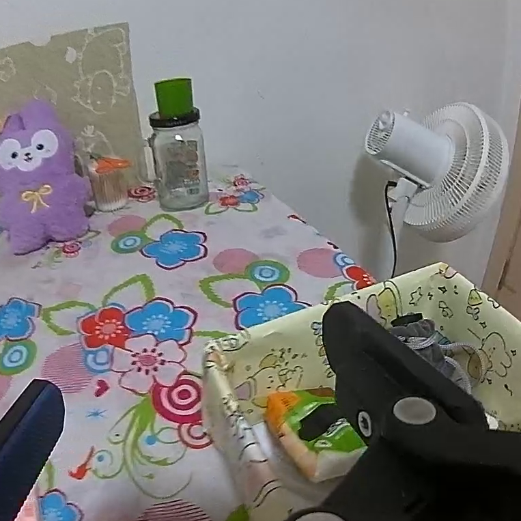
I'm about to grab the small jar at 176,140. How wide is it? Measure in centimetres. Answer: 7.3 centimetres
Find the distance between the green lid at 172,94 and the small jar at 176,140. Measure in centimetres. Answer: 6.4 centimetres
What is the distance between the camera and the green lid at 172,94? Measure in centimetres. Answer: 53.2 centimetres
